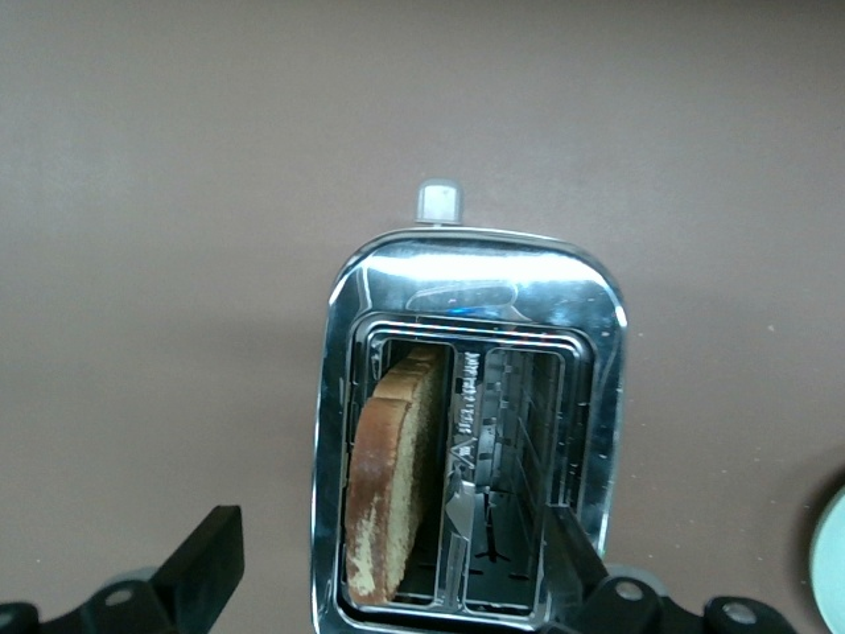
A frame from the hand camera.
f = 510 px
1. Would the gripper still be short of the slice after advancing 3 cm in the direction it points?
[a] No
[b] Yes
[b] Yes
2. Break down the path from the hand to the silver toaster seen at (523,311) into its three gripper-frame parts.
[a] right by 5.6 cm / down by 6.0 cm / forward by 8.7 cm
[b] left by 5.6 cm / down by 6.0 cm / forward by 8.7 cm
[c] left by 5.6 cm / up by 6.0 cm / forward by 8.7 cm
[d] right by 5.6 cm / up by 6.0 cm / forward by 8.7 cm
[d] right by 5.6 cm / up by 6.0 cm / forward by 8.7 cm
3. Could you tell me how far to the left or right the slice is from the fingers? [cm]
left by 0.4 cm
